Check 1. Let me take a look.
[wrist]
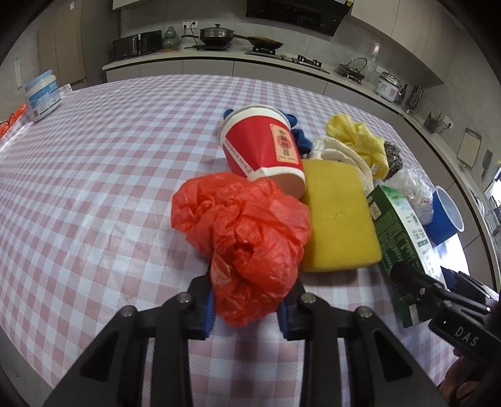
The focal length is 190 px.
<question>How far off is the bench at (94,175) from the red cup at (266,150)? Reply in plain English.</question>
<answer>The distance is about 194 millimeters.</answer>
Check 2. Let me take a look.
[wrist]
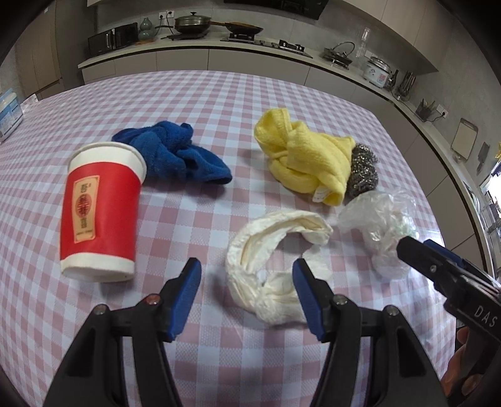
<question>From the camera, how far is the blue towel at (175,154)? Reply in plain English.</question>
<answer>About 150 millimeters from the camera.</answer>
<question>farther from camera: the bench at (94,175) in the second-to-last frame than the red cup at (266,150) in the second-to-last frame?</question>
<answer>yes</answer>
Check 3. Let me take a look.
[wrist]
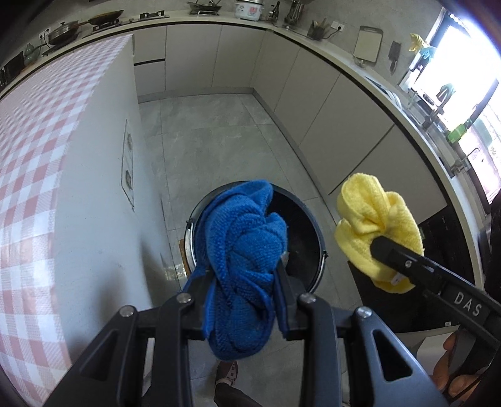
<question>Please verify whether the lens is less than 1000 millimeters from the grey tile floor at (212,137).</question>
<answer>no</answer>
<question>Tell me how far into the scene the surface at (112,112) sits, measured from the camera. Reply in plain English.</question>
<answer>The camera is 193 millimeters from the surface at (112,112).</answer>
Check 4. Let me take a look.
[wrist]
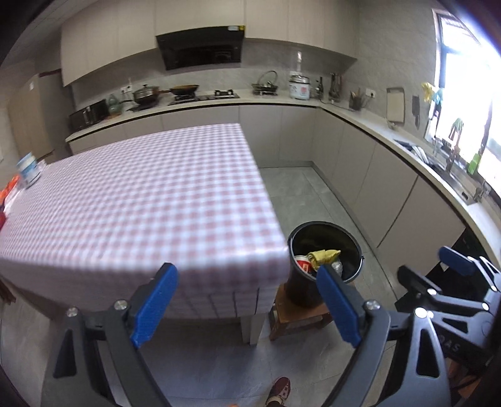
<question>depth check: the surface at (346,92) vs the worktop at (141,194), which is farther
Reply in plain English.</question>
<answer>The surface at (346,92) sits farther back.</answer>
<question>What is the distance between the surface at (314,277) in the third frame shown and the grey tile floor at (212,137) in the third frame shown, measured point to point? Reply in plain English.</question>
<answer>Estimated: 1282 millimeters.</answer>
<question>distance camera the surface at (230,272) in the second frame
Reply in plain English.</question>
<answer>The surface at (230,272) in the second frame sits about 100 millimeters away.</answer>
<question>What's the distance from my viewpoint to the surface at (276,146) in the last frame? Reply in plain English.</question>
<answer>2026 millimeters.</answer>
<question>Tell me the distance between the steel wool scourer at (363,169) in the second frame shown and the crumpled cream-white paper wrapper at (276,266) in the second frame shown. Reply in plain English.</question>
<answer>I'd say 136 millimeters.</answer>
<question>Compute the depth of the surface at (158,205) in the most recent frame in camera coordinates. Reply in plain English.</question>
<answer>Its depth is about 392 millimeters.</answer>
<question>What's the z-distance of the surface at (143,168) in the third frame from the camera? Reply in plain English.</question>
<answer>Its depth is about 498 millimeters.</answer>
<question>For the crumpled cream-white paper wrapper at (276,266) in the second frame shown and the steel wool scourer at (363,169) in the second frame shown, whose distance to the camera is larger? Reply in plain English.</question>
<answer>Looks like the steel wool scourer.</answer>
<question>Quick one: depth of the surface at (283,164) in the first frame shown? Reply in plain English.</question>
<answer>It's 135 millimeters away.</answer>
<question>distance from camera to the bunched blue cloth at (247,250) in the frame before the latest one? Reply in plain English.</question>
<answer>Around 100 millimeters.</answer>
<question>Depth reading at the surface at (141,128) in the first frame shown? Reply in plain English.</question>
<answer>Approximately 233 millimeters.</answer>
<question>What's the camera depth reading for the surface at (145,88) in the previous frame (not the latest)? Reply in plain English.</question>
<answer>That's 1280 millimeters.</answer>
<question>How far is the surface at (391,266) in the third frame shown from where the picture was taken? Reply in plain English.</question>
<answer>106 millimeters from the camera.</answer>
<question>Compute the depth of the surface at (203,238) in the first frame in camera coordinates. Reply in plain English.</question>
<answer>It's about 101 millimeters away.</answer>
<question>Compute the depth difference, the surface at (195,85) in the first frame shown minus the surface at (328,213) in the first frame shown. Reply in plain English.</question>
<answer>Around 221 millimeters, I think.</answer>
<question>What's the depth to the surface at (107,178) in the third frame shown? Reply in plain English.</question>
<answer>173 millimeters, roughly.</answer>
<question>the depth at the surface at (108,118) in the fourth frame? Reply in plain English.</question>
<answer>Estimated at 1670 millimeters.</answer>
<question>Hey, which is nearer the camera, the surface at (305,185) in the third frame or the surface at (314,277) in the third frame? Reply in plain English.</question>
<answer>The surface at (314,277) in the third frame is closest.</answer>
